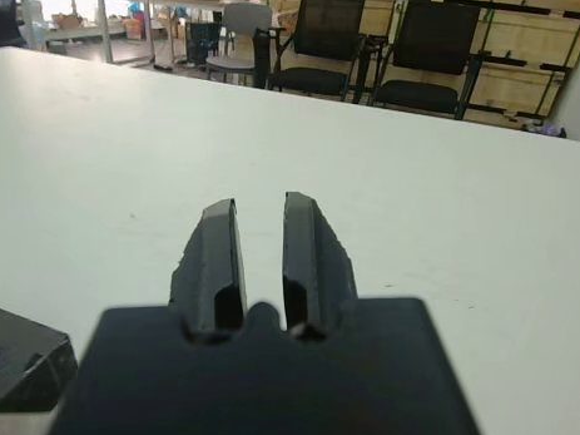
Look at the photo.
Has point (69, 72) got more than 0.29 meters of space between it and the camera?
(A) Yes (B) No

(A) Yes

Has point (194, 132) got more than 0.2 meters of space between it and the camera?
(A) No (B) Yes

(B) Yes

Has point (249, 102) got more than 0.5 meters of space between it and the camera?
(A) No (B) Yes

(B) Yes

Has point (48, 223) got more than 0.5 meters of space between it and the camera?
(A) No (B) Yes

(A) No

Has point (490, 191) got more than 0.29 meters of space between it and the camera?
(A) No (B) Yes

(B) Yes

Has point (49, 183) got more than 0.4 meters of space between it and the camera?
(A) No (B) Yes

(A) No

